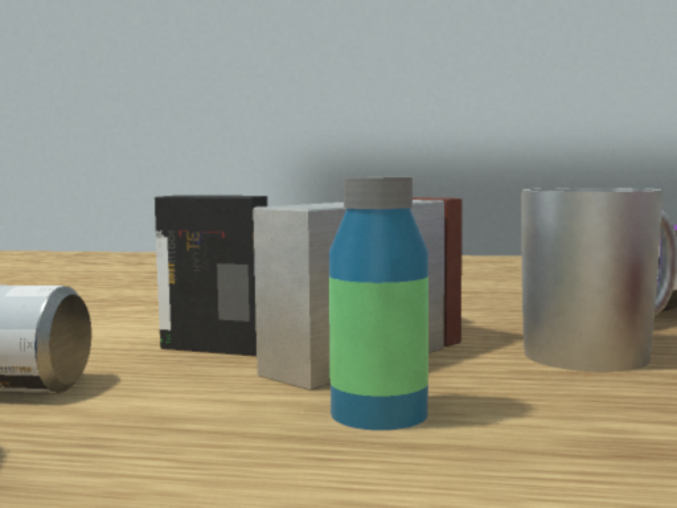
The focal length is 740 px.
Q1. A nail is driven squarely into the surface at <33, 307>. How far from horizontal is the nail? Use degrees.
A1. 47 deg.

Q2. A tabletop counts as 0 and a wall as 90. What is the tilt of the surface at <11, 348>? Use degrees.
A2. 87 deg.

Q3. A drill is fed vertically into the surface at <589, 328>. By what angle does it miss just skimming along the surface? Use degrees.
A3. 3 deg.

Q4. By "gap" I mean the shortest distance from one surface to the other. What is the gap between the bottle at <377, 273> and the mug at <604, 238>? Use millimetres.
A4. 100 millimeters.

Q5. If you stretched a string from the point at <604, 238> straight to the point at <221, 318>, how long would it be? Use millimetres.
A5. 221 millimeters.

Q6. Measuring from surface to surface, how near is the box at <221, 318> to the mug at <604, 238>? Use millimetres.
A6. 150 millimeters.

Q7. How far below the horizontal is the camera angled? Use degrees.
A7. 7 deg.

